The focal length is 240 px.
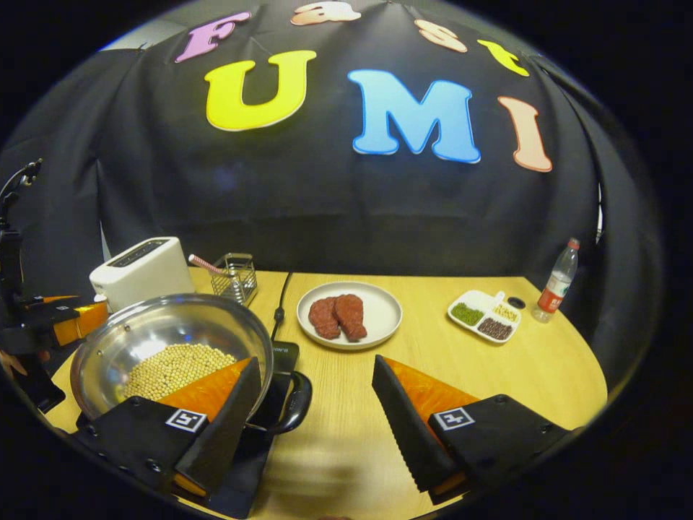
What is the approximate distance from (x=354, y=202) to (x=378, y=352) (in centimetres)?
42.0

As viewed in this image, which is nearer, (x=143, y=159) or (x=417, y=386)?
(x=417, y=386)

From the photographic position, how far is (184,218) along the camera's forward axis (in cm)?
57.6

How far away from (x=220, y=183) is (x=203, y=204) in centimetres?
9.4

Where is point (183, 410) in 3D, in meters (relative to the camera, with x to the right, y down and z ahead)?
(-0.061, 0.068, 0.055)

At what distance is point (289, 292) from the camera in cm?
53.0

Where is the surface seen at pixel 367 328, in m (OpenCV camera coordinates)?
(0.042, 0.147, 0.425)

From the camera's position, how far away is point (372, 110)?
0.484 metres

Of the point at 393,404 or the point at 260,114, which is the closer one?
the point at 393,404

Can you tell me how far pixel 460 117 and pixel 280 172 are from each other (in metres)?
0.546

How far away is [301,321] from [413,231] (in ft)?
1.358

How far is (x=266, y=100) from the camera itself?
1.481 ft

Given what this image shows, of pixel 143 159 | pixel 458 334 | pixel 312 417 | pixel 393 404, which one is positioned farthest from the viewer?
pixel 143 159

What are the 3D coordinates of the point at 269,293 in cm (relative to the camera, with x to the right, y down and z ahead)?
(-17.9, 9.0, 51.6)

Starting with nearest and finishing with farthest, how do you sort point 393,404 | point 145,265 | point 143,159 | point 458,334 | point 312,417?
point 393,404, point 312,417, point 145,265, point 458,334, point 143,159

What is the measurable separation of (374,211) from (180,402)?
0.604m

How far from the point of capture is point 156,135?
17.29 inches

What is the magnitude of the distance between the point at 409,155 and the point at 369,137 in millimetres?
116

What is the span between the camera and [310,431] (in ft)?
0.717

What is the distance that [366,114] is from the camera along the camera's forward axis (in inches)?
19.27

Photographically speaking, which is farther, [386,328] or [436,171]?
[436,171]

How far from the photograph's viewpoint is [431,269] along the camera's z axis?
0.676 m

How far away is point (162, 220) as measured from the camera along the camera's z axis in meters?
0.563
